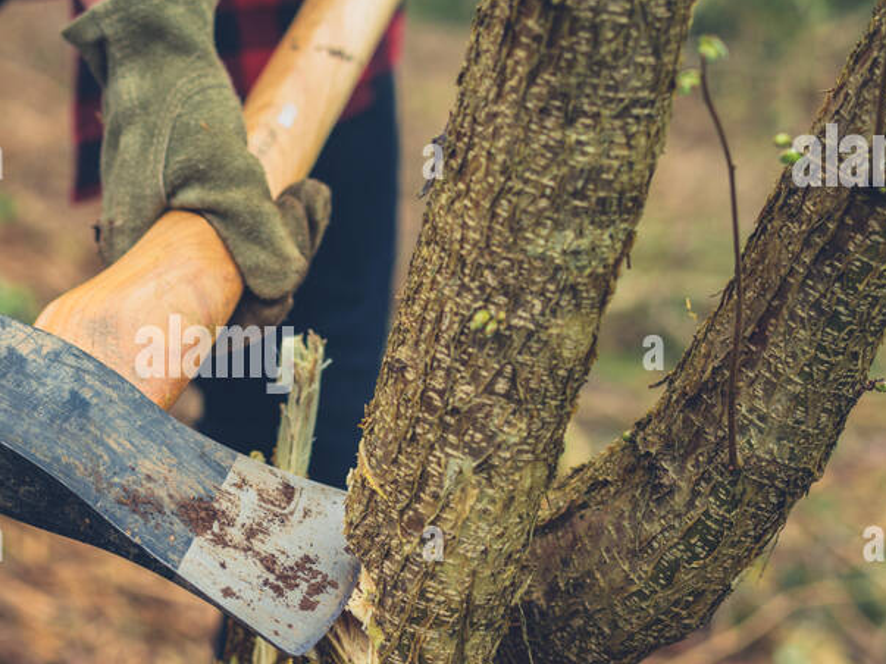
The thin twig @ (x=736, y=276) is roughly 0.5 cm across.
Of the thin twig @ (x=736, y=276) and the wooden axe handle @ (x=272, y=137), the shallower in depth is the thin twig.
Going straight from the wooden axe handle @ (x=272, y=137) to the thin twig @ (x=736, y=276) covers 27.6 cm.
